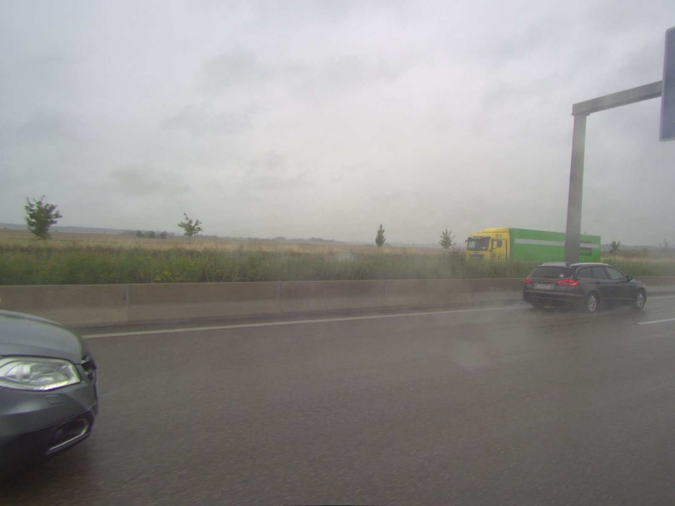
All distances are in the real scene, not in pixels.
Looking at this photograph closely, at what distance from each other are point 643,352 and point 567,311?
4898 mm

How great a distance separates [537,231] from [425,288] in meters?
27.2

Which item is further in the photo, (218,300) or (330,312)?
(330,312)

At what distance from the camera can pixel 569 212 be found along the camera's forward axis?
19.0 metres

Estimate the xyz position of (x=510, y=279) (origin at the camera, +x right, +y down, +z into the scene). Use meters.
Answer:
(4.67, 0.70, 11.21)

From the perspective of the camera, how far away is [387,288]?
12595mm

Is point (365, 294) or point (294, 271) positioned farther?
point (365, 294)

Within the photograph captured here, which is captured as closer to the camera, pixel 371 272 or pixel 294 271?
pixel 294 271

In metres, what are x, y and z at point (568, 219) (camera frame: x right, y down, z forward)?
(10.61, -1.49, 19.02)

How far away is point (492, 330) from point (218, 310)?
285 inches

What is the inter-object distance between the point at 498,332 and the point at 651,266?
1677 centimetres

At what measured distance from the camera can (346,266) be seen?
12413mm

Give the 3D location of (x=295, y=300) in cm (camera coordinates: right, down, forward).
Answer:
(-113, 120, 1107)

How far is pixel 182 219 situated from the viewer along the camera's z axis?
34340mm

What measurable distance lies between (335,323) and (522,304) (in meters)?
5.57

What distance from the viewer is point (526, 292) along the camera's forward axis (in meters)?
10.9

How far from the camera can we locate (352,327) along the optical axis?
8381mm

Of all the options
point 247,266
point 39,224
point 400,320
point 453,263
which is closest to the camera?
point 400,320

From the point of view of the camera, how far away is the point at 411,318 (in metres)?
9.27

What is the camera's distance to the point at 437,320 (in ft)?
30.9

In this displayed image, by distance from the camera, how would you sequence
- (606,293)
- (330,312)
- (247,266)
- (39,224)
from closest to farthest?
(247,266) < (330,312) < (606,293) < (39,224)

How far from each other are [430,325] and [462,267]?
7.01 metres

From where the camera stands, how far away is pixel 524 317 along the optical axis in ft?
34.4
